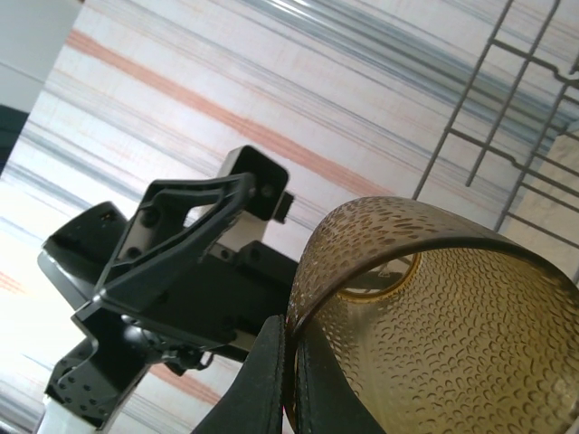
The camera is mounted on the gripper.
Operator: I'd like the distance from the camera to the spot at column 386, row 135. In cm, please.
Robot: 68.9 centimetres
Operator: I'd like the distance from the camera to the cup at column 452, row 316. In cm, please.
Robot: 12.8 centimetres
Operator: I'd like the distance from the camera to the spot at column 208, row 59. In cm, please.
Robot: 71.7 centimetres
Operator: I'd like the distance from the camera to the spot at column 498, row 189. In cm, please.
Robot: 67.1 centimetres
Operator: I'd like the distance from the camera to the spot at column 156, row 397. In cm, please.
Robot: 74.4 centimetres
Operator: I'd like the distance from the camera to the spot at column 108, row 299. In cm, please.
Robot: 15.7 centimetres
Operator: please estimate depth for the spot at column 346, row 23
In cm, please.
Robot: 66.2 centimetres
